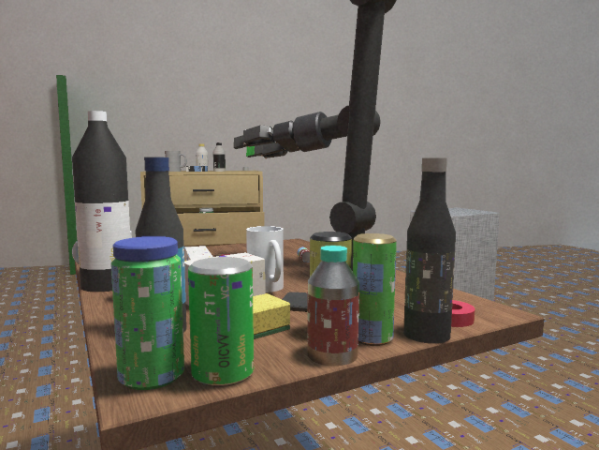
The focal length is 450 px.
i need the depth for point (310, 418)
[cm] Digits only.
154.3
i need the depth for point (208, 377)
[cm] Digits only.
45.1
i need the depth for the bottle near (333, 309)
[cm] Digits only.
49.4
i need the depth for the jar near (148, 311)
[cm] Digits only.
43.3
